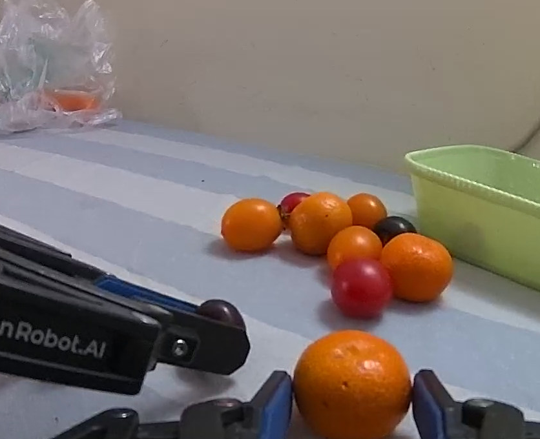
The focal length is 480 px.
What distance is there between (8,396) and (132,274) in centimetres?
9.9

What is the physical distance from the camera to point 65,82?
0.562 metres

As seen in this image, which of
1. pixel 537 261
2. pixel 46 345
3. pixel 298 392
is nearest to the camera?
pixel 46 345

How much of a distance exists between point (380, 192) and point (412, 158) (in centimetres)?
10.0

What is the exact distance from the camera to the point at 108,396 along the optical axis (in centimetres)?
16.5

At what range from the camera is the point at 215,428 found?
84mm

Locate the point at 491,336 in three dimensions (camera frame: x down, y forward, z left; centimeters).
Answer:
(5.4, 20.4, -10.3)

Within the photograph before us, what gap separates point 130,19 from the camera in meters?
0.564

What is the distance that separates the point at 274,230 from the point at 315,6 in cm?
29.9

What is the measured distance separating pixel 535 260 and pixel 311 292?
0.129 metres

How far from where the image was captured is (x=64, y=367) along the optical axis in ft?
0.303

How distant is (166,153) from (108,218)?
0.533 feet

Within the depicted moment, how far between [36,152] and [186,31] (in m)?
0.220

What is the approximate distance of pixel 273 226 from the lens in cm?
26.7

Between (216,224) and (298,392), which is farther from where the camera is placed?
(216,224)

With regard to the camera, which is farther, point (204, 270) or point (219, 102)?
point (219, 102)

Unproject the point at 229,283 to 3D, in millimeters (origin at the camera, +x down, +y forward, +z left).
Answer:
(32, 243, 21)

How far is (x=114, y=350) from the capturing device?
10.2 centimetres

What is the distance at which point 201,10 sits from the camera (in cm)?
51.9

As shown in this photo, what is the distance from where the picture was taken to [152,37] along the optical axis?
1.830 ft

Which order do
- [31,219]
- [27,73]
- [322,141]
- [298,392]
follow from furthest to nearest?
[27,73]
[322,141]
[31,219]
[298,392]

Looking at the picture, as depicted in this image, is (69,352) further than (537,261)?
No

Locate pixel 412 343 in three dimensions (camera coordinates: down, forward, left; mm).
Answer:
(54, 200, -62)
